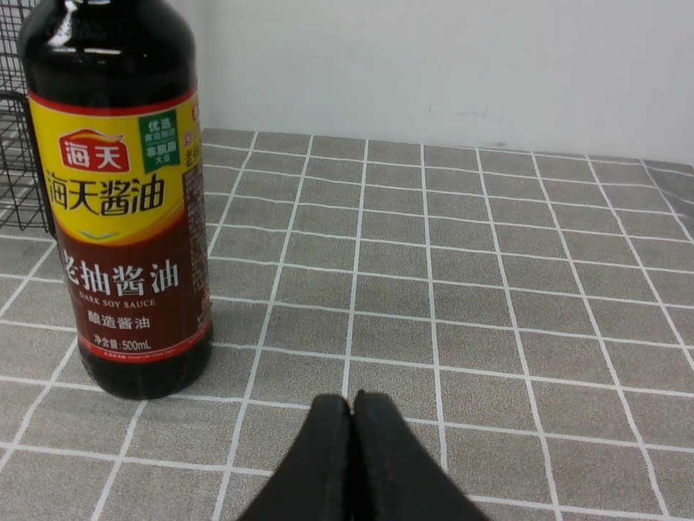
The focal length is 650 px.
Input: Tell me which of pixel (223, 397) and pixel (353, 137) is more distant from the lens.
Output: Pixel (353, 137).
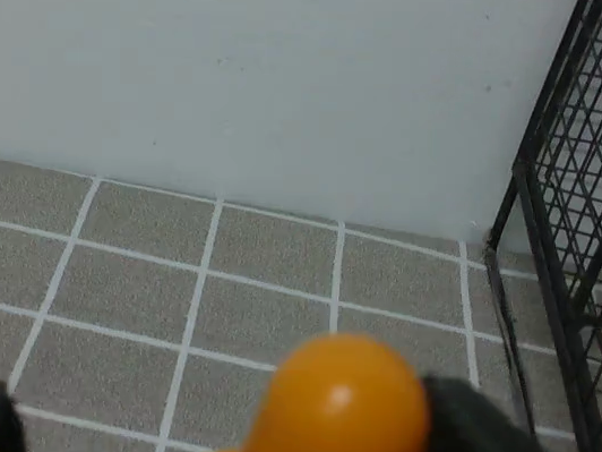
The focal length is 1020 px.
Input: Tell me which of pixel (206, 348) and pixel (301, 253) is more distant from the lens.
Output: Pixel (301, 253).
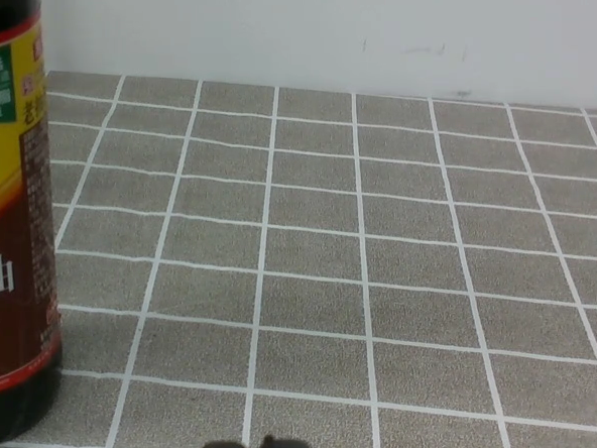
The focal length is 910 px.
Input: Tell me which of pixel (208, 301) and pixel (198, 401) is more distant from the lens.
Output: Pixel (208, 301).
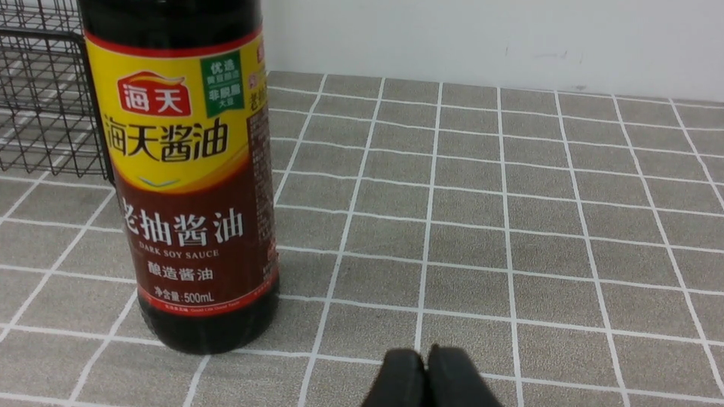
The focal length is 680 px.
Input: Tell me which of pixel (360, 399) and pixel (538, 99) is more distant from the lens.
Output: Pixel (538, 99).
